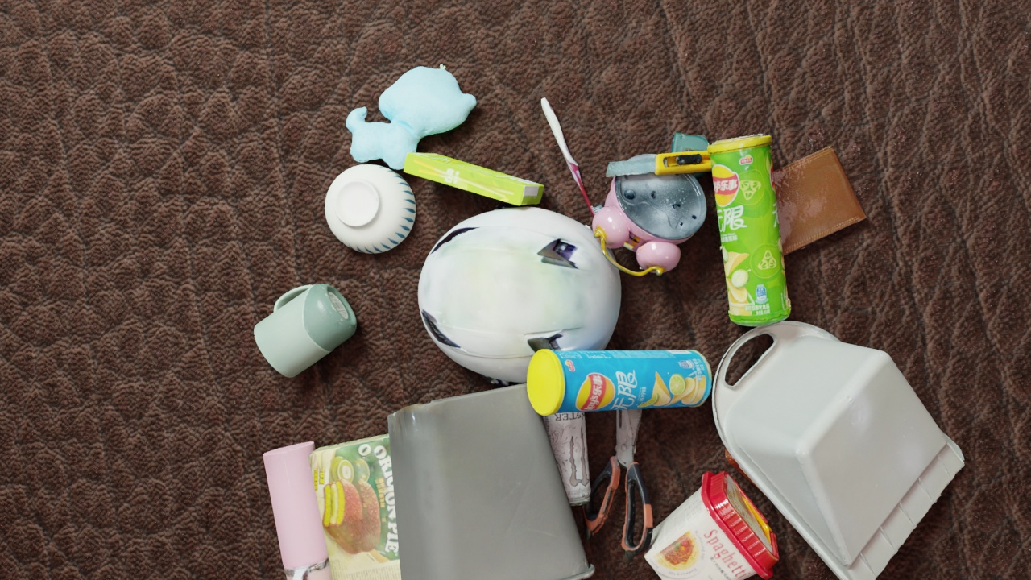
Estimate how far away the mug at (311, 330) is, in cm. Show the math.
Edges: (262, 355), (344, 297)
Actual size across the line of sight: about 13.0 cm
Size in the image = sqrt((344 - 262)^2 + (355 - 297)^2) = 100 px
Focal length: about 740 px
Depth = focal length * actual size / size in the image = 740 * 13.0 / 100 = 96.2 cm
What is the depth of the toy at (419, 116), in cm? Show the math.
Edges: (352, 157), (456, 79)
Actual size across the line of sight: about 16.7 cm
Size in the image = sqrt((456 - 352)^2 + (157 - 79)^2) = 130 px
Depth = focal length * actual size / size in the image = 740 * 16.7 / 130 = 95.1 cm
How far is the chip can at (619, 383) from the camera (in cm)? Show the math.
Edges: (526, 382), (710, 382)
Actual size across the line of sight: about 21.0 cm
Size in the image = 710 - 526 = 184 px
Depth = focal length * actual size / size in the image = 740 * 21.0 / 184 = 84.5 cm
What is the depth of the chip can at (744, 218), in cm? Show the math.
Edges: (738, 137), (760, 326)
Actual size across the line of sight: about 22.3 cm
Size in the image = sqrt((760 - 738)^2 + (326 - 137)^2) = 190 px
Depth = focal length * actual size / size in the image = 740 * 22.3 / 190 = 86.9 cm
